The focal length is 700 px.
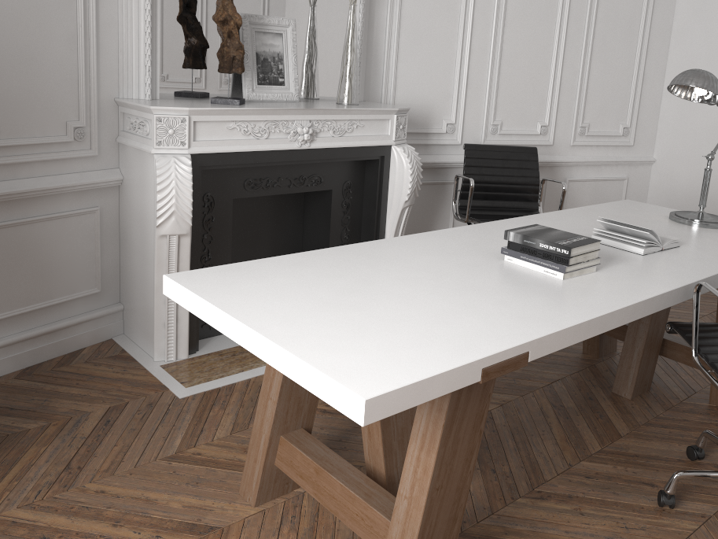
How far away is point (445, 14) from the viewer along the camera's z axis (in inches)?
163

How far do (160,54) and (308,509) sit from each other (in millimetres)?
2113

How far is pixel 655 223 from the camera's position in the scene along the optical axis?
10.2 ft

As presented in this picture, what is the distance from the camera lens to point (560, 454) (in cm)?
266

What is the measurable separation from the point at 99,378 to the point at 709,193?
4.21 m

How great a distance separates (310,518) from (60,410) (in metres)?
1.15

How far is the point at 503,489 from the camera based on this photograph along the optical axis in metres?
2.43

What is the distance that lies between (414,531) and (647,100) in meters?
4.25

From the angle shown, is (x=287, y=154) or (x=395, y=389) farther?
(x=287, y=154)

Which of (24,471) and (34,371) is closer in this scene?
(24,471)

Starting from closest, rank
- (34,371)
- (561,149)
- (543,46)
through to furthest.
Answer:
(34,371), (543,46), (561,149)

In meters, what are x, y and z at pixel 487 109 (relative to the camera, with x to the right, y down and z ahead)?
(0.84, -1.04, 4.45)

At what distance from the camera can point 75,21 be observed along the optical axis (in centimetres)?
290

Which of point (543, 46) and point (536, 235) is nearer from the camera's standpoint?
point (536, 235)

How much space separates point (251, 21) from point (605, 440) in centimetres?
251

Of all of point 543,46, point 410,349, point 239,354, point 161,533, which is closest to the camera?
point 410,349

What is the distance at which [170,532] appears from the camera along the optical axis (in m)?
2.14

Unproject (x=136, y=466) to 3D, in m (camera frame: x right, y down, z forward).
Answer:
(-0.75, 0.66, 2.44)

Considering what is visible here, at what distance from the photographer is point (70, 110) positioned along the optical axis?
2.98 m

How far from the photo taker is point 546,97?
4.63 metres

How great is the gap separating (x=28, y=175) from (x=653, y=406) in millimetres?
2839

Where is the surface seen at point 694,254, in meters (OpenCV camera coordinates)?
(1.28, -0.06, 2.63)

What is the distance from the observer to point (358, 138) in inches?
141
